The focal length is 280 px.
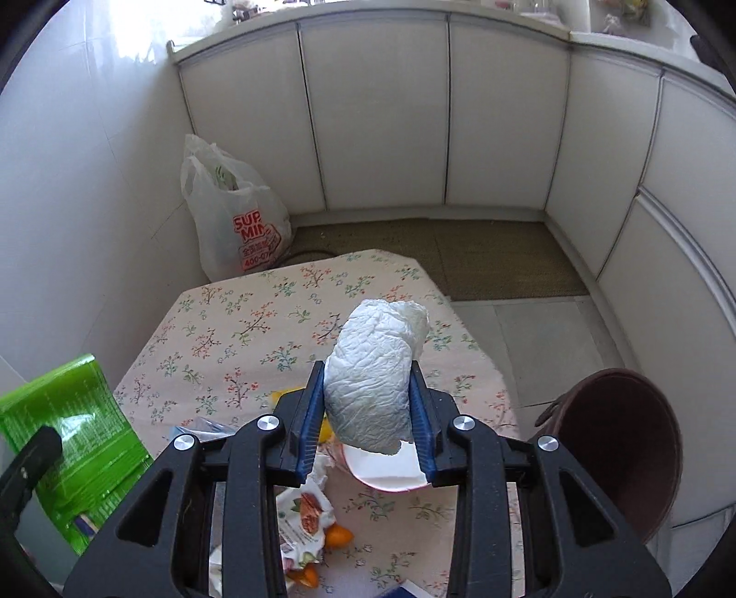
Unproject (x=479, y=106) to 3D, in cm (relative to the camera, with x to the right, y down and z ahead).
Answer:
(32.5, -56.4, 64.0)

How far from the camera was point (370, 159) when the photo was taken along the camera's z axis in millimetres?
796

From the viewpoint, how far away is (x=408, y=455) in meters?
0.195

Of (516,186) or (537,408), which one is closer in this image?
(537,408)

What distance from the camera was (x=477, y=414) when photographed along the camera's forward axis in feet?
0.939

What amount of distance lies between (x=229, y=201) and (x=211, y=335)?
1.480ft

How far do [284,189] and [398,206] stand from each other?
39.0 centimetres

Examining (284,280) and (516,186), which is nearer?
(284,280)

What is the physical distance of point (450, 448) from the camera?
0.070 metres

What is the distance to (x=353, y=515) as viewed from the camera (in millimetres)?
224

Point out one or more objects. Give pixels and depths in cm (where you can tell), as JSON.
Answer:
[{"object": "crumpled white tissue", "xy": [375, 372], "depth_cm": 9.9}, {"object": "white plastic shopping bag", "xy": [234, 221], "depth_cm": 71.3}, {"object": "brown bin", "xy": [621, 451]}]

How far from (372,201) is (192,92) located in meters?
0.720

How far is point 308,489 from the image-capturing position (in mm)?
218

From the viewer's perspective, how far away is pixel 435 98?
63.7 cm

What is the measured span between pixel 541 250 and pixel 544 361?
457 millimetres

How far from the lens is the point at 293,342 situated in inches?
14.77

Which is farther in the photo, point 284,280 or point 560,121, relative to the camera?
point 560,121

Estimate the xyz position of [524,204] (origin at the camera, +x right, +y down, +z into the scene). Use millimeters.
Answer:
(571, -348, 881)
